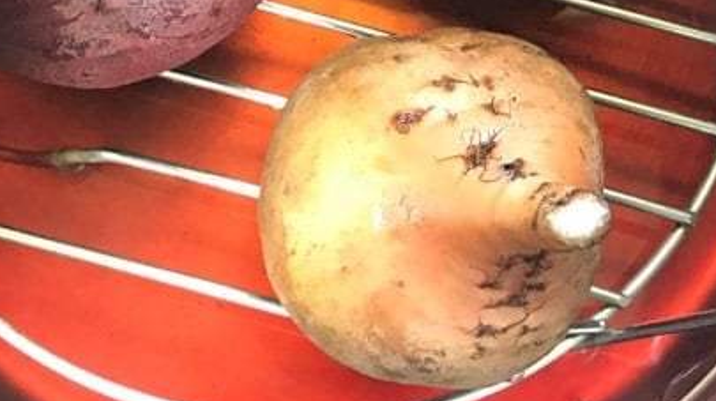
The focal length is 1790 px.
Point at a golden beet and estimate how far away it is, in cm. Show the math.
Pixel: (434, 205)
Opposite edges: (388, 378), (483, 32)
Size in the image = sqrt((483 - 388)**2 + (378 - 32)**2) = 359 px
True size ~ 6.3 cm
Distance from the camera = focal length * true size / size in the image = 1790 * 6.3 / 359 = 31.4 cm
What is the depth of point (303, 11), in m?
0.379
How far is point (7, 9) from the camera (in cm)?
31.8
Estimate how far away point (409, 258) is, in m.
0.305
